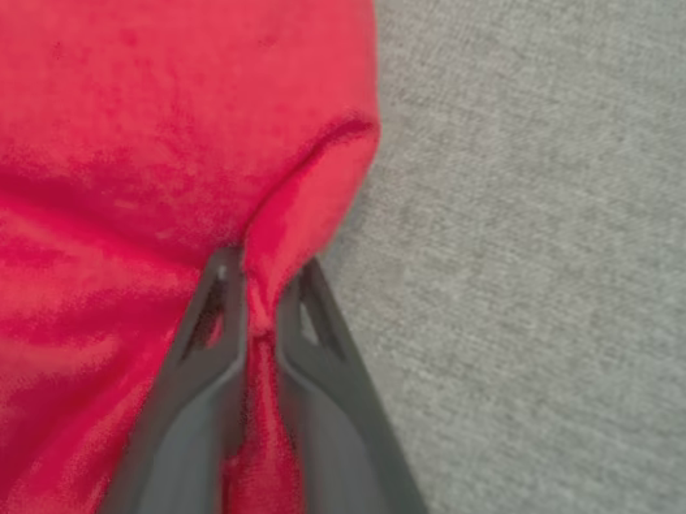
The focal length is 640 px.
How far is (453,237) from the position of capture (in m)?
0.120

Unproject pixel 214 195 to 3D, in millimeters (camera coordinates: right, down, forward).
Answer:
(-21, -10, 103)

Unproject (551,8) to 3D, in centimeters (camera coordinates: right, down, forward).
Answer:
(4.7, -5.7, 15.1)

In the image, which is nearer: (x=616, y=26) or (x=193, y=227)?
(x=193, y=227)

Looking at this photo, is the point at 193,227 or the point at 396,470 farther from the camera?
the point at 193,227

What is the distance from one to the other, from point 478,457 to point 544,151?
0.200 feet

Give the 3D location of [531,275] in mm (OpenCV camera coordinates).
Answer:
(32, 3, 119)

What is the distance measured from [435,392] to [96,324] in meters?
0.055

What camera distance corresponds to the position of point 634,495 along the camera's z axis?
10.6 centimetres

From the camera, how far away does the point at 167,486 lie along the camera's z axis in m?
0.065

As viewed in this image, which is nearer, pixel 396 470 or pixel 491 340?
pixel 396 470

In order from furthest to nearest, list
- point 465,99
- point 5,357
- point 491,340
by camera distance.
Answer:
point 465,99
point 491,340
point 5,357

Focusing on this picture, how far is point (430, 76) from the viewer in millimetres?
137

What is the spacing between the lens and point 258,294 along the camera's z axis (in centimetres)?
9.6

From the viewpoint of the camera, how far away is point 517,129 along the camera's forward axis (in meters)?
0.134

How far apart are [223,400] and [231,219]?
0.038 m

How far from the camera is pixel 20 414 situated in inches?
3.55

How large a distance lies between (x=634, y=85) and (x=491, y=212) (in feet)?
0.157

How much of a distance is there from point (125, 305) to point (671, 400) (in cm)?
8.8

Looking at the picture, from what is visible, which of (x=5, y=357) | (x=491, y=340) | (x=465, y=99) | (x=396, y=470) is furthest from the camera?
(x=465, y=99)

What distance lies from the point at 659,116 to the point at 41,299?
0.125m

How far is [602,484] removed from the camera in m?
0.106

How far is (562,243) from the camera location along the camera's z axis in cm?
12.3
